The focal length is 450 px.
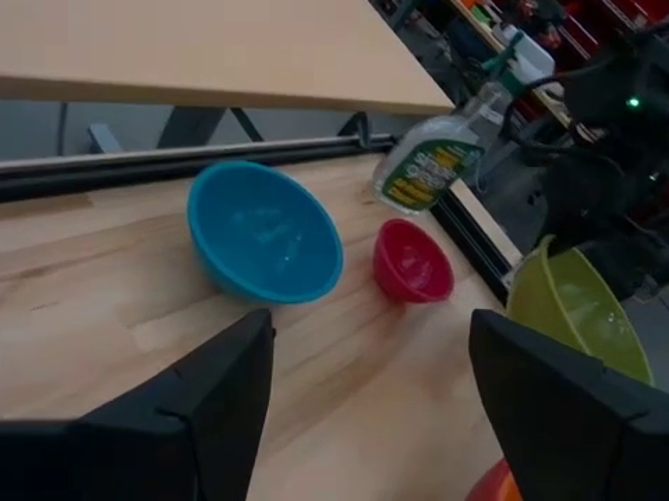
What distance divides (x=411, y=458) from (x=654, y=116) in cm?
37.9

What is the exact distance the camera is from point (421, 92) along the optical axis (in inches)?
37.44

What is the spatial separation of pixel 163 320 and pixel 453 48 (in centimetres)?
358.4

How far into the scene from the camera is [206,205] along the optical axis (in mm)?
407

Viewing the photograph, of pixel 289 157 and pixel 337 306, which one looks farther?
pixel 289 157

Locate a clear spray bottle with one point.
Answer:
[441, 156]

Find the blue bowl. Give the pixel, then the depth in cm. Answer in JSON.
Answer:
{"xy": [265, 251], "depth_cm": 45.5}

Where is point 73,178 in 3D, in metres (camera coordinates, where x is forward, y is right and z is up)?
(0.381, -0.221, 0.061)

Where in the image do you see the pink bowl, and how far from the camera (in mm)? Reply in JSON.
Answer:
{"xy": [413, 262], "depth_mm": 586}

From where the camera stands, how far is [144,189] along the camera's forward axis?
1.446ft

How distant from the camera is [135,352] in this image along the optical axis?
34.4cm

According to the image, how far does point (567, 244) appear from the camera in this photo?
1.533ft

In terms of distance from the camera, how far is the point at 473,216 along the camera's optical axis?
81.3cm

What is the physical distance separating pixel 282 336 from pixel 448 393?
219 millimetres

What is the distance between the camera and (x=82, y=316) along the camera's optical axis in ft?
1.107

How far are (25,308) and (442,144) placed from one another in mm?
506

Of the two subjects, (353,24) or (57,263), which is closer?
(57,263)

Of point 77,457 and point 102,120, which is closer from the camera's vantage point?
point 77,457

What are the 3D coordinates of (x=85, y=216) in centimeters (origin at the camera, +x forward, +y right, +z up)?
(38.7, -21.3, 2.9)

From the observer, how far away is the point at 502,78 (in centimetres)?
56.2
